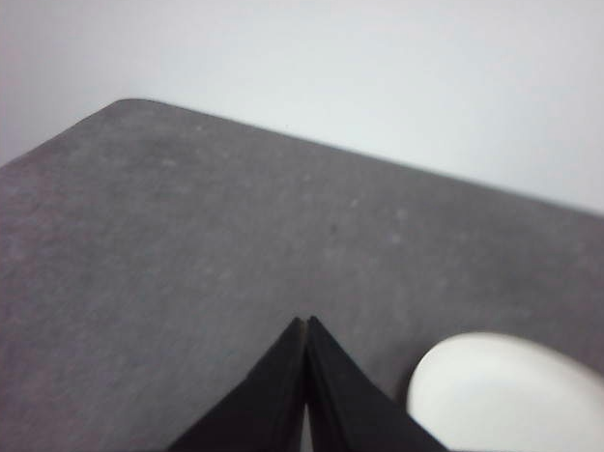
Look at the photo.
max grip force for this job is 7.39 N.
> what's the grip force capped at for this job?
it's capped at 7.39 N.
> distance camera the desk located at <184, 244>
40.1 centimeters
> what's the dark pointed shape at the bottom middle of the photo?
it looks like part of the robot's own gripper.
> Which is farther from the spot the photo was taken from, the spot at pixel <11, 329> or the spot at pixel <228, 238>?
the spot at pixel <228, 238>
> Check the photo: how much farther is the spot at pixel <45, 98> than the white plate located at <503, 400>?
37.7 centimeters
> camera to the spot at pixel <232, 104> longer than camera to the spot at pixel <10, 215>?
yes
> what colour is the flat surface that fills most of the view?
dark grey
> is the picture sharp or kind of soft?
soft and a bit blurry
